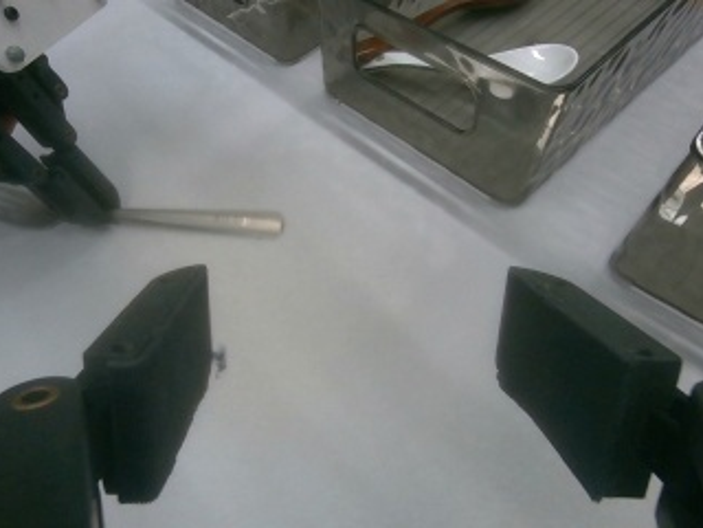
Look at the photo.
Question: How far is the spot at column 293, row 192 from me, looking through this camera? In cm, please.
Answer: 27.2

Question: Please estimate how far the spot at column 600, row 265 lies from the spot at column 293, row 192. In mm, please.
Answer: 163

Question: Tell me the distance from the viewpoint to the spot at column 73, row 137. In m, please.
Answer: 0.242

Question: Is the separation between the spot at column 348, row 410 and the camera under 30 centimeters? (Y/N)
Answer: Y

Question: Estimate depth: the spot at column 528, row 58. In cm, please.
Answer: 29.9

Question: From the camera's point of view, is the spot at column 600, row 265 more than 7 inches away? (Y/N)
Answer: Y

